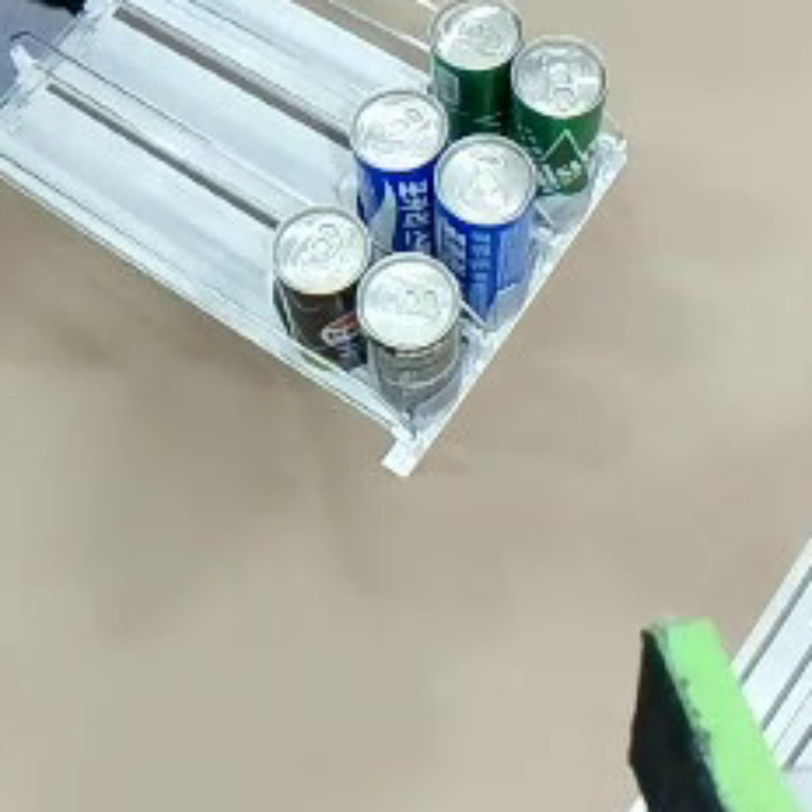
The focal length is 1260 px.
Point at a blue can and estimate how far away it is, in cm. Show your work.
Pixel: (484, 180)
Endpoints: (439, 231), (530, 231)
Size in the image = 530 - 439 = 91 px
Physical size ≈ 4.6 cm
Depth = focal length * physical size / size in the image = 1260 * 4.6 / 91 = 63.7 cm
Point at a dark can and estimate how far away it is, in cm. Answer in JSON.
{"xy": [320, 253], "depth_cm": 64.1}
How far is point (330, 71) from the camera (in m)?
0.82
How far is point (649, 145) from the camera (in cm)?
78.4
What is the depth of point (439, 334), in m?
0.62
